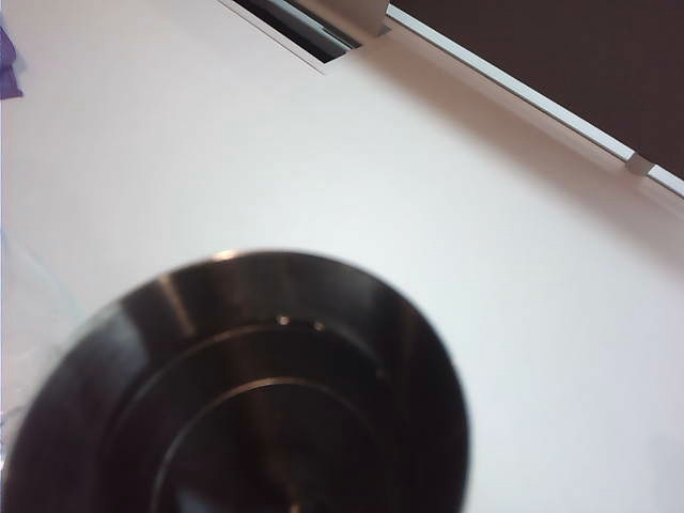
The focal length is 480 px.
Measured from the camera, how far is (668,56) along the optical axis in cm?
42.0

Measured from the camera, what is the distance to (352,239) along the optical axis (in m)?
0.396

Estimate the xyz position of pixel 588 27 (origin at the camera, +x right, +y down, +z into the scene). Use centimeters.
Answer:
(22.1, -21.0, 44.9)

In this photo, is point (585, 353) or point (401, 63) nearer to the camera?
point (585, 353)

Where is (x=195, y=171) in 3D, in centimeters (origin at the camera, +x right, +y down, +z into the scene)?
(-13.0, -7.1, 41.2)

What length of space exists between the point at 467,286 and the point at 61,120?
0.373m

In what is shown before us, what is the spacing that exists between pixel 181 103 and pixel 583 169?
402mm

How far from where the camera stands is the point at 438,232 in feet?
1.365

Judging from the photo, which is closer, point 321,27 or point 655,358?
point 655,358

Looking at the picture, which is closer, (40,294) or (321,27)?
(40,294)

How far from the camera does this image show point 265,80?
1.644ft

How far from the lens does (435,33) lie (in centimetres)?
60.4

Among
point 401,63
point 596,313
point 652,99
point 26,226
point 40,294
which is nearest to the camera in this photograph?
point 40,294

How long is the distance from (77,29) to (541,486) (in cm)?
58.3

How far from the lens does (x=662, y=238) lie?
455 millimetres

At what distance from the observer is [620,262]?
430mm

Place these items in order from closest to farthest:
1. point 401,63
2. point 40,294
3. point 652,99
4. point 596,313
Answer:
point 40,294, point 596,313, point 652,99, point 401,63

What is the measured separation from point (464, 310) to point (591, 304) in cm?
11.1

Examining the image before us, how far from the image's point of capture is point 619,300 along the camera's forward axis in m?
0.404

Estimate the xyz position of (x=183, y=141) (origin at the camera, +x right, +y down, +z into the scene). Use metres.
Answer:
(-0.146, -0.100, 0.431)

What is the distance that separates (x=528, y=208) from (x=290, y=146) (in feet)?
0.747

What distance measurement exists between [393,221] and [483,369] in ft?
0.463

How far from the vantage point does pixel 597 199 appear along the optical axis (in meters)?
0.473
